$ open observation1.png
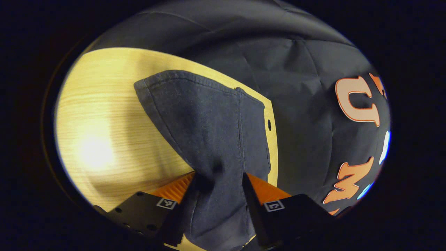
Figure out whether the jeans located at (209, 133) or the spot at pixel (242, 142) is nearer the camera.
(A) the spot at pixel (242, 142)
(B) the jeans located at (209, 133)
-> (B) the jeans located at (209, 133)
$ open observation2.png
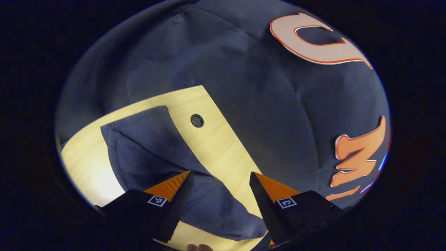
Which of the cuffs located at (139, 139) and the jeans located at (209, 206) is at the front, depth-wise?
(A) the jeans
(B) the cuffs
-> (B) the cuffs
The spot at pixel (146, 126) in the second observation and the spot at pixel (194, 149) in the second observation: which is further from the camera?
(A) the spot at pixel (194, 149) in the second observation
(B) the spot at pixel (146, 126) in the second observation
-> (A) the spot at pixel (194, 149) in the second observation
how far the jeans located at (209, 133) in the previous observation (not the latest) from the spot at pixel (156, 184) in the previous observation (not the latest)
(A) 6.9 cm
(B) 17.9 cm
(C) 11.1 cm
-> (C) 11.1 cm
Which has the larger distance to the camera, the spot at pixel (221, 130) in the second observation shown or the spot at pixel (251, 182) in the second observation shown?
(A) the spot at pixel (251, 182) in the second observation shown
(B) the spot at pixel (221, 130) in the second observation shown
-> (B) the spot at pixel (221, 130) in the second observation shown
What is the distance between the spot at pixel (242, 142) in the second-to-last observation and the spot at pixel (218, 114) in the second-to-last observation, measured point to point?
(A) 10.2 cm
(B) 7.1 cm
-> (A) 10.2 cm
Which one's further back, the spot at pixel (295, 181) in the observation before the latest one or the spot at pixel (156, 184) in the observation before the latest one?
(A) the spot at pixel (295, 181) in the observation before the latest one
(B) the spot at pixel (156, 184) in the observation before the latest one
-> (A) the spot at pixel (295, 181) in the observation before the latest one
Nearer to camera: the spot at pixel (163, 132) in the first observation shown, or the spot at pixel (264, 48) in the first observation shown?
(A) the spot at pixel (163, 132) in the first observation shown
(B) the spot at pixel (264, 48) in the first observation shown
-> (A) the spot at pixel (163, 132) in the first observation shown
